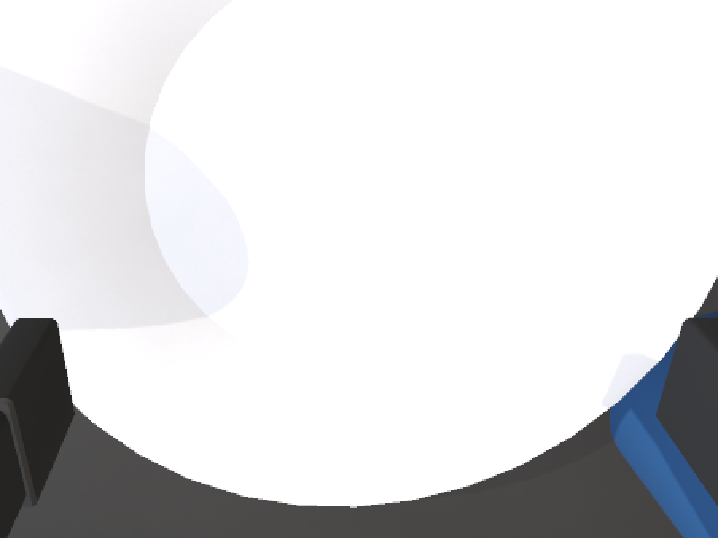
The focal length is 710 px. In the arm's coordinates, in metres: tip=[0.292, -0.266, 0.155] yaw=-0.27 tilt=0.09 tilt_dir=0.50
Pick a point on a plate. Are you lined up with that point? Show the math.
Plate: at (360, 142)
Where the gripper would land: (311, 177)
Gap right in the image ≈ 0.013 m
Gap up in the image ≈ 0.010 m
Image right, in the arm's axes = (cos(yaw), sin(yaw)) = (cos(-0.27), sin(-0.27)) = (0.964, -0.267)
Image up, in the arm's axes = (-sin(yaw), cos(yaw)) = (0.267, 0.964)
Move = gap right × image right + gap up × image up = 0.013 × (0.964, -0.267) + 0.010 × (0.267, 0.964) = (0.015, 0.006) m
Goal = tip + move = (0.292, -0.266) + (0.015, 0.006) = (0.307, -0.260) m
Distance to move = √(0.015² + 0.006²) = 0.016 m
Lined up (within 0.02 m)? 0.016 < 0.02, so yes
